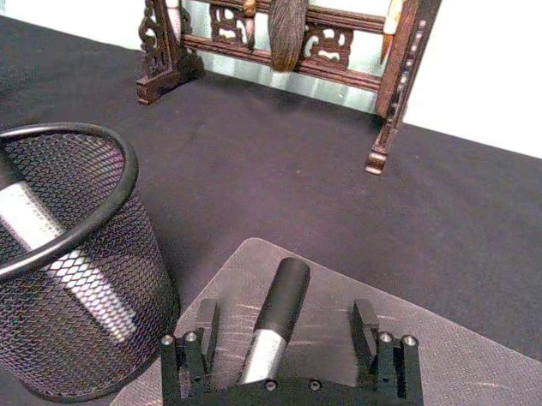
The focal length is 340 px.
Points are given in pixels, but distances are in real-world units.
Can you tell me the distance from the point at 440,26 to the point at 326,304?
0.835 feet

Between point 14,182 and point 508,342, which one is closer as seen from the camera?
point 14,182

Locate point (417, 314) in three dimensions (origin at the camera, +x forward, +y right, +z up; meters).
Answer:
(0.189, 0.082, -0.063)

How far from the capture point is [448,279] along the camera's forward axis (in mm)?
207

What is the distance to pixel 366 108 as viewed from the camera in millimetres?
360

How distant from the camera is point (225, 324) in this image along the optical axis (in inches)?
7.16

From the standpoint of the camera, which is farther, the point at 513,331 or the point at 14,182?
the point at 513,331

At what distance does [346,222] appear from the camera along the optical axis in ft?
0.790

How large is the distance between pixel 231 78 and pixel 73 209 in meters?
0.294

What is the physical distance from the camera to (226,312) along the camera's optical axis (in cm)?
18.7

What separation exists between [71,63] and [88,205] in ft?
1.193

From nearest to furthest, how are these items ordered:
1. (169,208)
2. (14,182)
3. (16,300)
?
(16,300) < (14,182) < (169,208)

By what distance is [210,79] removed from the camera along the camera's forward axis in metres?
0.411

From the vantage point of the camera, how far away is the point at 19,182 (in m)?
0.135

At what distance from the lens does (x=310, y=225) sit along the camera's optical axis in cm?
23.8

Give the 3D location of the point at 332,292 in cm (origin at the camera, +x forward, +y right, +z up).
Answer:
(19.8, 3.6, -5.3)

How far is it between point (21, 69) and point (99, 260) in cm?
44.3
